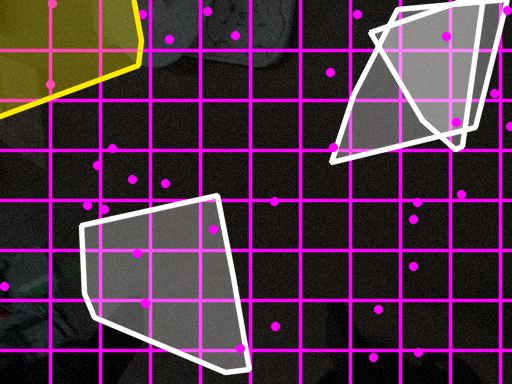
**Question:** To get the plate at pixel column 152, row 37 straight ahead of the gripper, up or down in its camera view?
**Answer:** up

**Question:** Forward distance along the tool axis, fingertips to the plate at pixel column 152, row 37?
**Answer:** 0.298 m

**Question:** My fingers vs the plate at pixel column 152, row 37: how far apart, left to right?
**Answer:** left 0.134 m

